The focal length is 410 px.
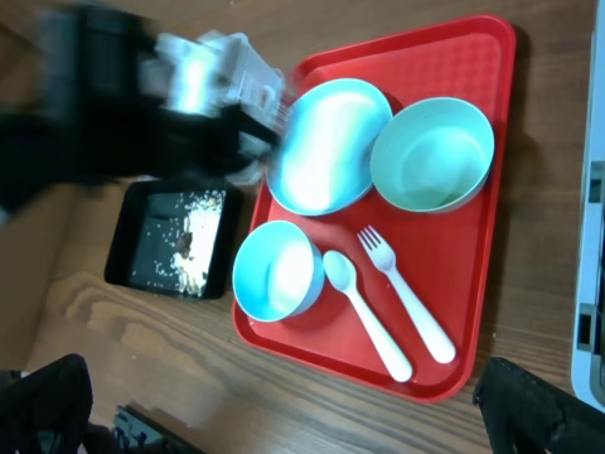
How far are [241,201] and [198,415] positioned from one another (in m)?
0.300

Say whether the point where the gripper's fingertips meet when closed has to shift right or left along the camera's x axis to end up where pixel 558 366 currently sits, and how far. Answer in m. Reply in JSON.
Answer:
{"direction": "right", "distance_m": 0.215}

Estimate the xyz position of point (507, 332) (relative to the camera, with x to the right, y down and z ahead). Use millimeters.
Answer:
(181, 93, 369)

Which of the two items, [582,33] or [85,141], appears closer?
[85,141]

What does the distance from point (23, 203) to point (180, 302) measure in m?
0.373

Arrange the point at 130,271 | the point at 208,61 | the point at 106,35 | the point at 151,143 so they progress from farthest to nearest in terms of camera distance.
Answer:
the point at 130,271 → the point at 208,61 → the point at 151,143 → the point at 106,35

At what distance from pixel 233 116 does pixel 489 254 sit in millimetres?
274

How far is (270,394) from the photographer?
0.488 metres

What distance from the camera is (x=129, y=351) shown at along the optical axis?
66.2 cm

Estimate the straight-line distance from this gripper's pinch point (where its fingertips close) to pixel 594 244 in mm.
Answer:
258

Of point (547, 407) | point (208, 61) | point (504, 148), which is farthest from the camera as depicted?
point (504, 148)

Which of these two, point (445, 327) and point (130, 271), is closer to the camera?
point (445, 327)

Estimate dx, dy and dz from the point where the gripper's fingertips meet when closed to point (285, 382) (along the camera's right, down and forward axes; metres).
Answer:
(-0.016, 0.149, 0.387)

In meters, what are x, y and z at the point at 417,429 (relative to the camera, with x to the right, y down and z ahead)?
(0.108, 0.191, 0.388)

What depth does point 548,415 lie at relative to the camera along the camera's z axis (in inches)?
2.88

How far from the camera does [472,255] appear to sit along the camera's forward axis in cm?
40.1

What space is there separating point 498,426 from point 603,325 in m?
0.292

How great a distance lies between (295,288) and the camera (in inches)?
19.77

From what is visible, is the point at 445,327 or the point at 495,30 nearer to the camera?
the point at 445,327

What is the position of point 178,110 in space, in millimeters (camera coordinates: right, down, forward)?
(-109, -102, 352)

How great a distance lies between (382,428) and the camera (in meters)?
0.406

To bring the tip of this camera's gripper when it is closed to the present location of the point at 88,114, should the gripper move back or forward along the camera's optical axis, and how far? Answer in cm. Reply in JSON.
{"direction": "forward", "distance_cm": 19.2}

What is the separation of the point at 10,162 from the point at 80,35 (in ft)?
0.322

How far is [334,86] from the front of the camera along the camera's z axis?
0.536m

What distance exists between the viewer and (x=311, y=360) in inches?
17.95

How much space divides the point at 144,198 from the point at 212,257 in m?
0.269

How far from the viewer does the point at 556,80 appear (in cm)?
40.3
